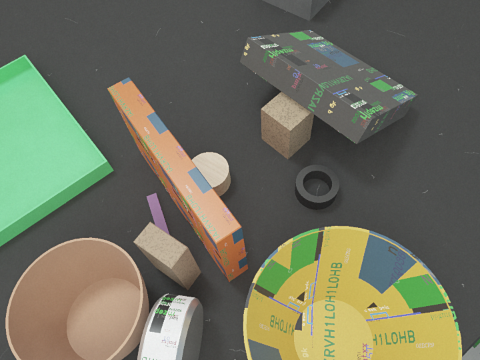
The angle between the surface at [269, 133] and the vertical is 0 deg.
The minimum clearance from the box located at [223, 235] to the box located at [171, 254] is 1.8 cm.
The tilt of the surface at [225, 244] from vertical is 0 deg.
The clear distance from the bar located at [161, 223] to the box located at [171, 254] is 1.1 cm.
